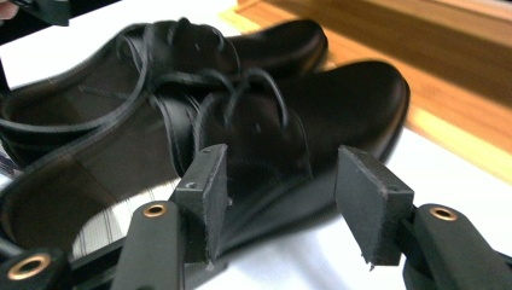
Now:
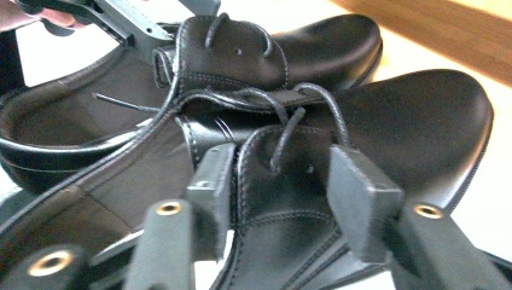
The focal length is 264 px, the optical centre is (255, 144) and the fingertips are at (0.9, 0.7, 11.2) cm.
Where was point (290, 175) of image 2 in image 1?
[241, 132]
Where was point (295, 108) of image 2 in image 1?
[239, 81]
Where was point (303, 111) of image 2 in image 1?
[247, 83]
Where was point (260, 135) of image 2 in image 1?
[216, 102]
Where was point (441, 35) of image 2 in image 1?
[376, 35]
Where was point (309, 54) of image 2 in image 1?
[260, 51]
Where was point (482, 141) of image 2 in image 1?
[399, 112]
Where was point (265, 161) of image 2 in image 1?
[220, 118]
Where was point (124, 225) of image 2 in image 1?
[110, 194]
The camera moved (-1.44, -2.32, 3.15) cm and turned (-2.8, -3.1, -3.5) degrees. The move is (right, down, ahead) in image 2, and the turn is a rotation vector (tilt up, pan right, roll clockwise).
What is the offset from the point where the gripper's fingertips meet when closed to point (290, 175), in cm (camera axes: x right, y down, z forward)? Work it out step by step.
In image 1: (241, 132)
Lens distortion: small
With the camera's turn undone = (241, 132) rotated by (2.8, 3.1, 3.5) degrees = (256, 119)
Disparity in y = 119 - 175 = -56 px
Pixels from centre = 119 - 144 = -25 px
Depth = (focal length * move down - pixels from centre * move ahead) / disparity = (264 * (-2.32) - (-25) * 3.15) / (-56) = (-612.48 - (-78.75)) / (-56) = -533.73 / (-56) = 9.5 cm
Right of the camera = (x - centre x) * depth / focal length = (290 - 255) * 9.5 / 264 = 1.3 cm
Down from the camera = (y - centre y) * depth / focal length = (175 - 144) * 9.5 / 264 = 1.1 cm
Offset = (right, down, depth) - fingertips = (1.3, 1.1, 9.5) - (0.9, 0.7, 11.2) = (0.4, 0.4, -1.7) cm
Would closing now pinch that exact spot? yes
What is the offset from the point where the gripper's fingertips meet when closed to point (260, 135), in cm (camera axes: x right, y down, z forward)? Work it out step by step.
In image 1: (216, 102)
Lens distortion: small
With the camera's turn undone = (216, 102) rotated by (2.8, 3.1, 3.5) degrees = (233, 87)
Disparity in y = 87 - 135 = -48 px
Pixels from centre = 87 - 144 = -57 px
Depth = (focal length * move down - pixels from centre * move ahead) / disparity = (264 * (-2.32) - (-57) * 3.15) / (-48) = (-612.48 - (-179.55)) / (-48) = -432.93 / (-48) = 9.0 cm
Right of the camera = (x - centre x) * depth / focal length = (260 - 255) * 9.0 / 264 = 0.2 cm
Down from the camera = (y - centre y) * depth / focal length = (135 - 144) * 9.0 / 264 = -0.3 cm
Offset = (right, down, depth) - fingertips = (0.2, -0.3, 9.0) - (0.9, 0.7, 11.2) = (-0.7, -1.0, -2.2) cm
Would closing now pinch that exact spot? maybe
